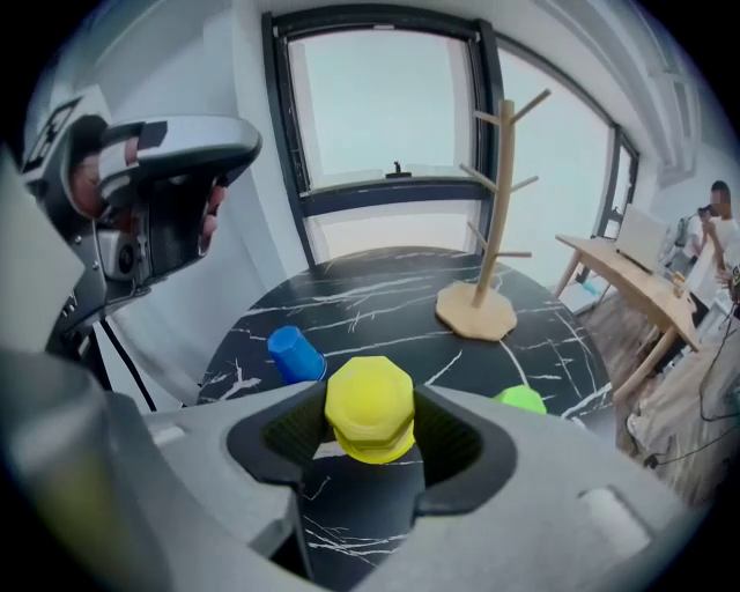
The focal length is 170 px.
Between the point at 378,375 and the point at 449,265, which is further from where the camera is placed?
the point at 449,265

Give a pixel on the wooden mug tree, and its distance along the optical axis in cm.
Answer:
(500, 208), 19.8 cm

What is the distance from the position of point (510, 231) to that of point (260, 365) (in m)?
1.340

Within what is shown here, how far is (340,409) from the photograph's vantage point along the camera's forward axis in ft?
0.265

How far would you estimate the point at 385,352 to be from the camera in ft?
0.896

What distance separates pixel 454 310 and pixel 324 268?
403 millimetres

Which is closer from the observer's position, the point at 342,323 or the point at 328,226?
the point at 342,323

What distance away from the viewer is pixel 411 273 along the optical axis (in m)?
0.457

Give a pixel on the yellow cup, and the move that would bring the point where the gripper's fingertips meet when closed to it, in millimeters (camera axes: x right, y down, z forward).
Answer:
[368,408], offset (5, 2, -29)

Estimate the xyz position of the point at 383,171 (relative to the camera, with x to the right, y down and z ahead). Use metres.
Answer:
(0.046, -0.563, 0.684)

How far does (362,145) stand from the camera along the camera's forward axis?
0.604m

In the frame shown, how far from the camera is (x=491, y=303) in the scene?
12.26 inches

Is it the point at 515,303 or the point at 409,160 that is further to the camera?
the point at 409,160

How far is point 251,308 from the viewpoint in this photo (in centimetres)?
41.9

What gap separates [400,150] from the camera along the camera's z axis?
0.635 meters

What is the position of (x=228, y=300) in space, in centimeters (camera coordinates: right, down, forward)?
(-37.7, 0.8, 37.7)

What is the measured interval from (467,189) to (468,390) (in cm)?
86.8

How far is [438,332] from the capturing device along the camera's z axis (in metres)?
0.290

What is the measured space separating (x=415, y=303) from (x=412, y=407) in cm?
28.9
